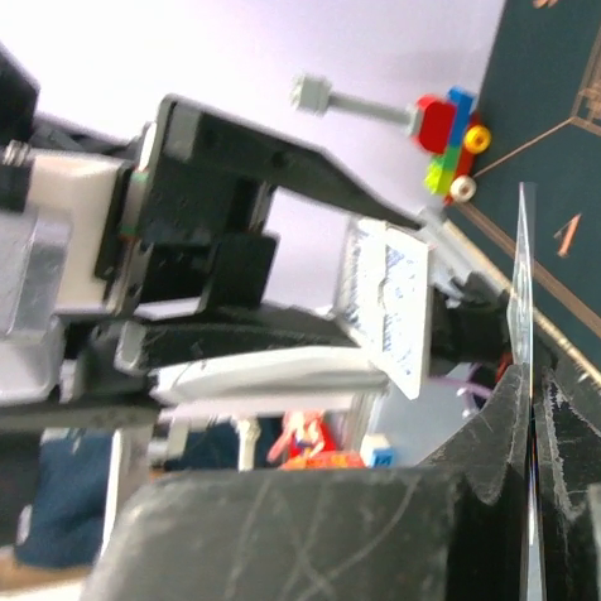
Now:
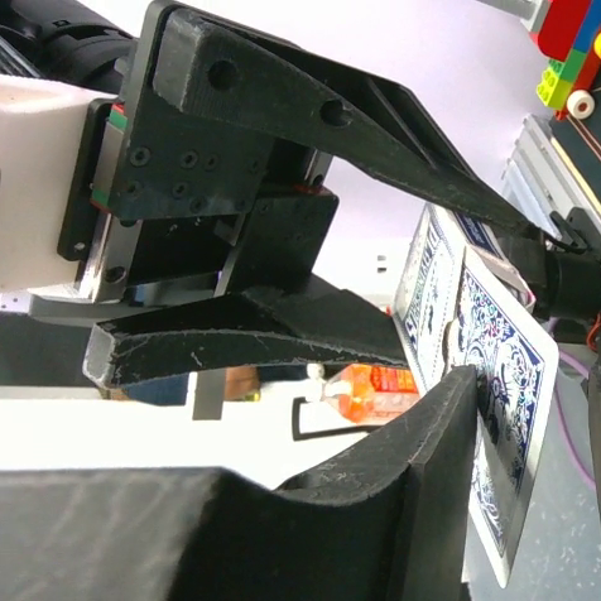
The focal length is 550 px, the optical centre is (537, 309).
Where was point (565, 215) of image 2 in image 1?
[464, 280]
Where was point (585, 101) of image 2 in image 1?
[466, 185]
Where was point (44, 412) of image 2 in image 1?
out of view
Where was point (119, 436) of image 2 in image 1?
out of view
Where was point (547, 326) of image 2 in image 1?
[462, 376]
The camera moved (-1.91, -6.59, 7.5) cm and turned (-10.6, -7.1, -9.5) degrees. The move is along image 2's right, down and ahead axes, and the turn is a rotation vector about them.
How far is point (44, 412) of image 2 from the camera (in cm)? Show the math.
In image 1: out of view, so can't triangulate
Estimated depth ≈ 178.7 cm
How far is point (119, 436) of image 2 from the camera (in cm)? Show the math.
In image 1: out of view, so can't triangulate
Estimated depth ≈ 185.3 cm
